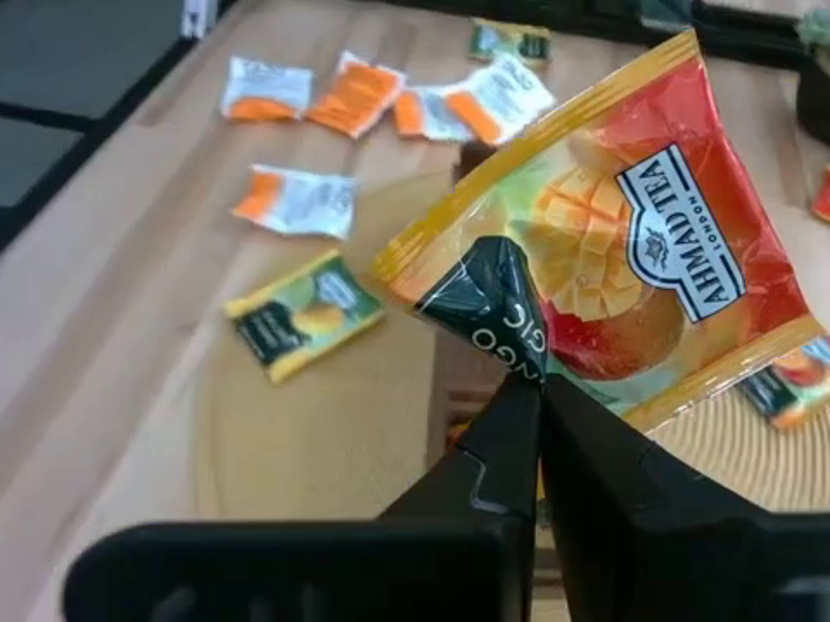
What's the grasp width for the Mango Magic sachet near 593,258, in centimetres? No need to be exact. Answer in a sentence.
For the Mango Magic sachet near 593,258, the width is 6 centimetres.
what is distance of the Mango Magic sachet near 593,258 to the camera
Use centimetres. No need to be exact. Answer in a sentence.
Along the camera's viewing axis, the Mango Magic sachet near 593,258 is 11 centimetres out.
